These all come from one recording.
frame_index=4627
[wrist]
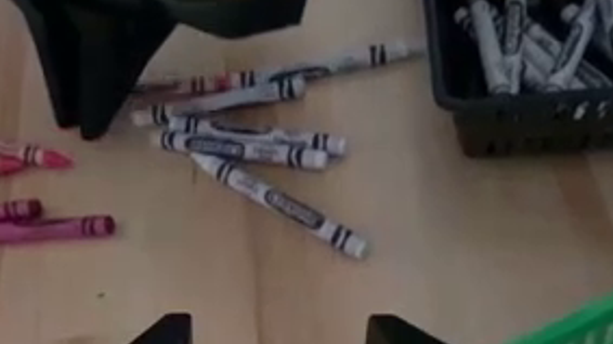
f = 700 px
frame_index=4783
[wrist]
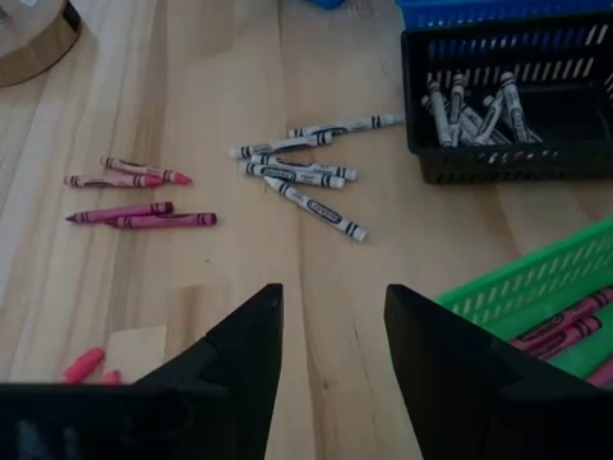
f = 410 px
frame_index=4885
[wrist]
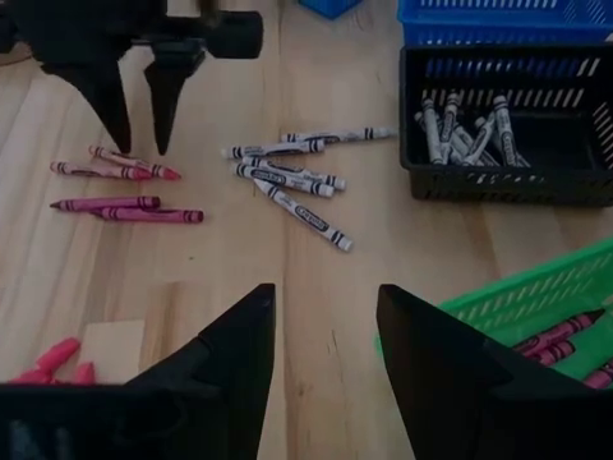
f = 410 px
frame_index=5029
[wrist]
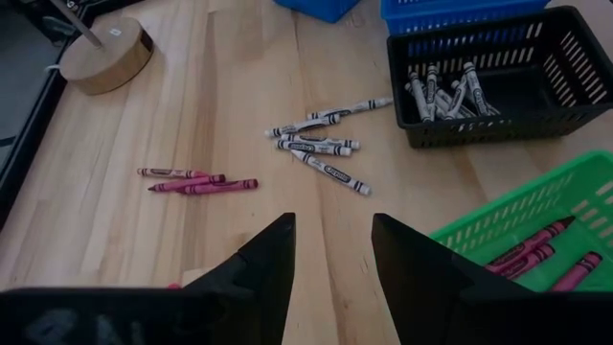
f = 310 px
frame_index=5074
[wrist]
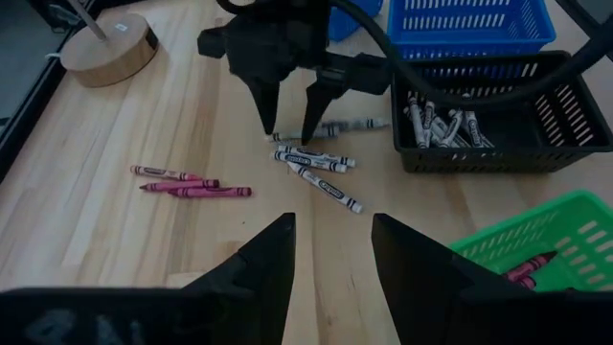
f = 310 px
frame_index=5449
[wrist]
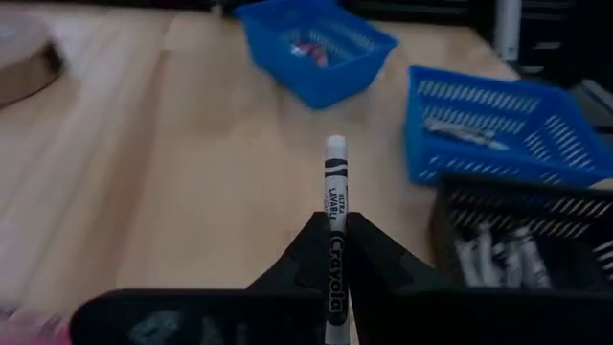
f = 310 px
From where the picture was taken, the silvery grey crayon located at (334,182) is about 109 mm away.
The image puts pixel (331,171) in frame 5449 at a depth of 110 mm.
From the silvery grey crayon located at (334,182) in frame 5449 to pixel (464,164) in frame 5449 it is 170 mm.
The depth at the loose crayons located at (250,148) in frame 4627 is 309 mm.
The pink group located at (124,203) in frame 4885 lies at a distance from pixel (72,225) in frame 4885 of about 44 mm.
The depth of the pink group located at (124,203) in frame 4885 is 310 mm.
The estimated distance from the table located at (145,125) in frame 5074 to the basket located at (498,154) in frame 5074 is 392 mm.
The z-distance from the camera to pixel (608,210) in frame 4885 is 278 mm.
